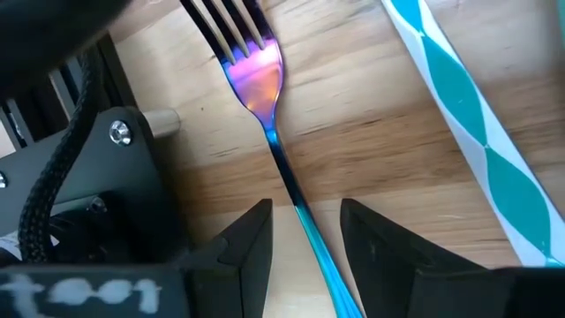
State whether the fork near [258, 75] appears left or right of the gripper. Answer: left
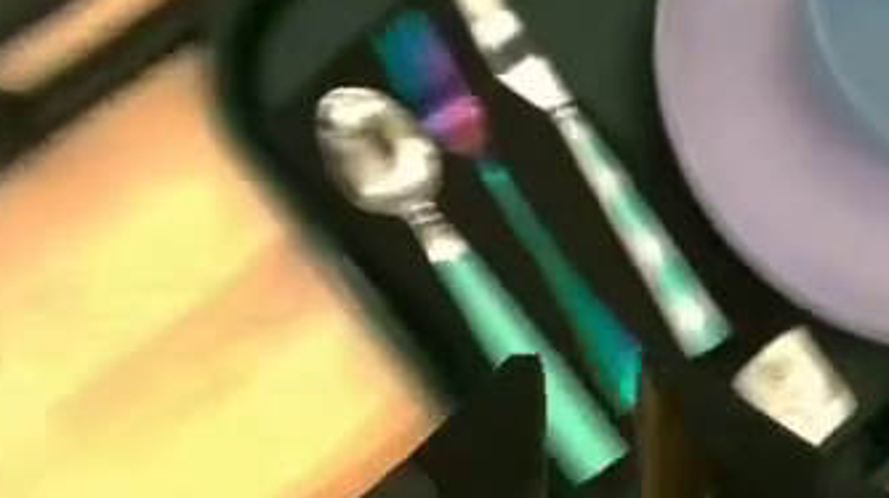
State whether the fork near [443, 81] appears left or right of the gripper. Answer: left
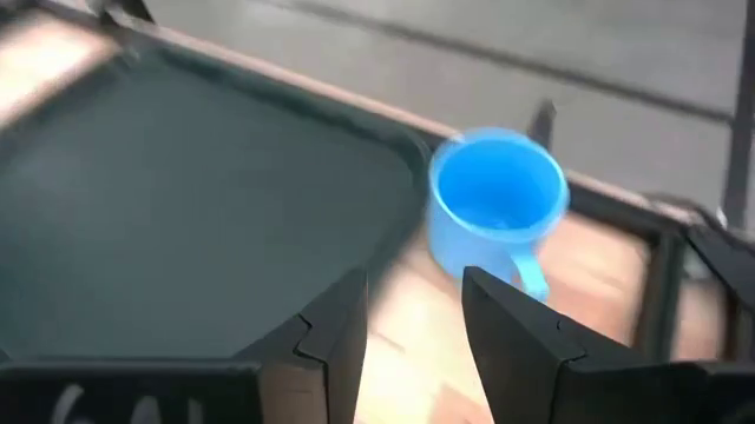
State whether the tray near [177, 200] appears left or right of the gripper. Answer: left
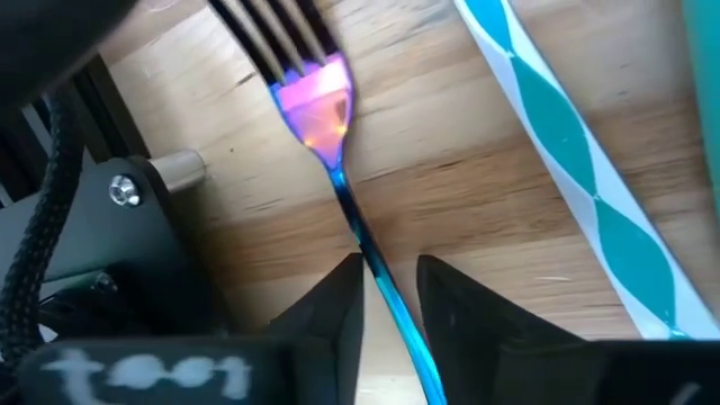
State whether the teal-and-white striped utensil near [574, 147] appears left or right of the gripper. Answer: right
